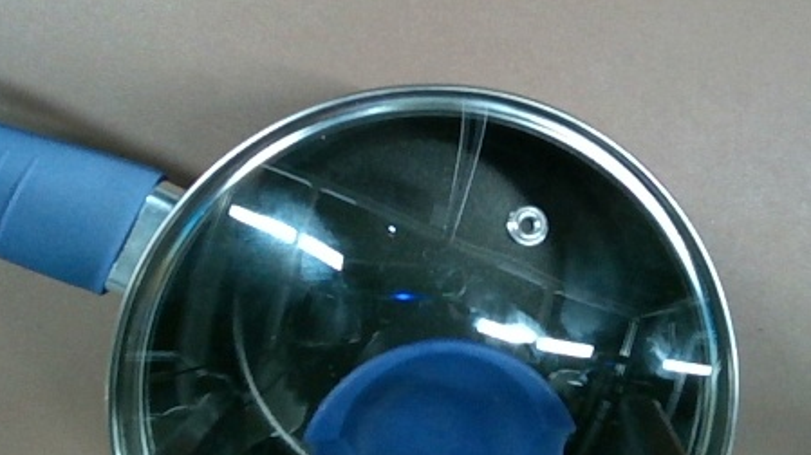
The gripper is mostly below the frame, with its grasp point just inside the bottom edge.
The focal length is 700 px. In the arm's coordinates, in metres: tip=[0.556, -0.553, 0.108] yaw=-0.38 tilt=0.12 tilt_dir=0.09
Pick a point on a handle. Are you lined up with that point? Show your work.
Handle: at (51, 206)
Where the gripper would land: (433, 443)
Offset right in the image ≈ -0.097 m
Offset up in the image ≈ 0.056 m
Image right, in the arm's axes = (cos(yaw), sin(yaw)) = (cos(-0.38), sin(-0.38)) = (0.929, -0.371)
Image up, in the arm's axes = (-sin(yaw), cos(yaw)) = (0.371, 0.929)
Move = offset right × image right + offset up × image up = -0.097 × (0.929, -0.371) + 0.056 × (0.371, 0.929) = (-0.069, 0.088) m
Target = tip + move = (0.556, -0.553) + (-0.069, 0.088) = (0.487, -0.465) m
Distance to move = √((-0.069)² + 0.088²) = 0.112 m
Lined up (within 0.02 m)? 0.112 ≥ 0.02, so no
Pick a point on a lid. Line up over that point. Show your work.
Lid: at (389, 221)
Where the gripper would land: (433, 443)
Offset right in the image ≈ -0.010 m
Offset up in the image ≈ 0.049 m
Image right, in the arm's axes = (cos(yaw), sin(yaw)) = (cos(-0.38), sin(-0.38)) = (0.929, -0.371)
Image up, in the arm's axes = (-sin(yaw), cos(yaw)) = (0.371, 0.929)
Move = offset right × image right + offset up × image up = -0.010 × (0.929, -0.371) + 0.049 × (0.371, 0.929) = (0.009, 0.049) m
Target = tip + move = (0.556, -0.553) + (0.009, 0.049) = (0.565, -0.504) m
Distance to move = √(0.009² + 0.049²) = 0.050 m
Lined up to begin with (within 0.02 m)? 0.050 ≥ 0.02, so no
